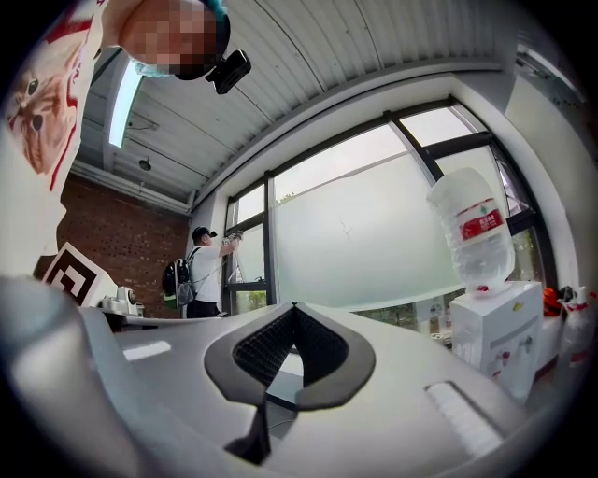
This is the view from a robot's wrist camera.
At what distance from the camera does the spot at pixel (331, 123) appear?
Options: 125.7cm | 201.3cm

125.7cm

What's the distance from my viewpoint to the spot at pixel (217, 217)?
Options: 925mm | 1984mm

1984mm

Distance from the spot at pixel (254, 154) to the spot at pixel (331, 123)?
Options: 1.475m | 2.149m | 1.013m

1.013m

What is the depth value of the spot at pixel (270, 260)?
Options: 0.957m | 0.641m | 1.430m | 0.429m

1.430m

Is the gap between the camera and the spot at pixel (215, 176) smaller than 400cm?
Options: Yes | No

Yes

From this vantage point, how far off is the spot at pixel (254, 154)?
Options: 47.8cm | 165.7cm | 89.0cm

165.7cm

